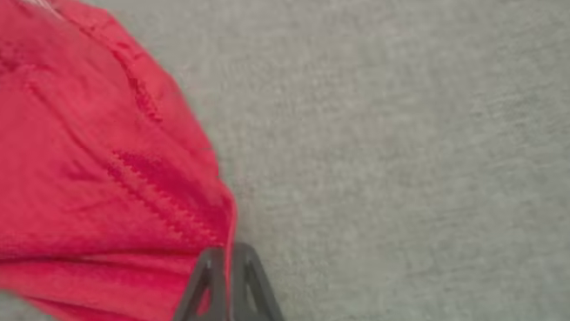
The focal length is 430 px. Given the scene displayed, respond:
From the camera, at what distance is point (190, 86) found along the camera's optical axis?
0.136 m

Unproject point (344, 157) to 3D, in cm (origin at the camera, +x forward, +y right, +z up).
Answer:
(11.7, 1.5, 0.0)

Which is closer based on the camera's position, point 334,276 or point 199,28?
point 334,276

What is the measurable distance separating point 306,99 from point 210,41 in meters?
0.042

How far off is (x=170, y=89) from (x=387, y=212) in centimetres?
7.0

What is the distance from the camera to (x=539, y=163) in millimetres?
112

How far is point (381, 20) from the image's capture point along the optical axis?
0.143 metres

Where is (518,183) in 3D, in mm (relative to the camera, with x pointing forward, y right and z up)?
(109, 54, -6)

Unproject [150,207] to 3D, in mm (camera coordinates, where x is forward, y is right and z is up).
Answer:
(103, -34, -12)

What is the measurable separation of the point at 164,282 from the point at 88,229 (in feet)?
0.078

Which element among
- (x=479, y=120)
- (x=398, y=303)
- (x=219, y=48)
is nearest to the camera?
(x=398, y=303)

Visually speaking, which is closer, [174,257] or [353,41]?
[174,257]

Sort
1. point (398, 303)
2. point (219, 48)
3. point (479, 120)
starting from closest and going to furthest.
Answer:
point (398, 303), point (479, 120), point (219, 48)

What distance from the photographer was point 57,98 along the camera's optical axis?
114mm

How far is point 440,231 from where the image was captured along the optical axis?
104 mm

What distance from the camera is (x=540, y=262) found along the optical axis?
9.9 cm

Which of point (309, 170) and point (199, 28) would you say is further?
point (199, 28)

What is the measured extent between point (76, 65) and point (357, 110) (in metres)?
0.080

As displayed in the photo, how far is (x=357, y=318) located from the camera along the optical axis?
3.72 inches

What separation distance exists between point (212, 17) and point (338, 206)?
0.084 meters

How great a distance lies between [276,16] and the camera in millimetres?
150

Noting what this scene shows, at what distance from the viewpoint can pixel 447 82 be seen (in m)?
0.127

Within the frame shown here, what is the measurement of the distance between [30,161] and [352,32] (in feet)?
0.334
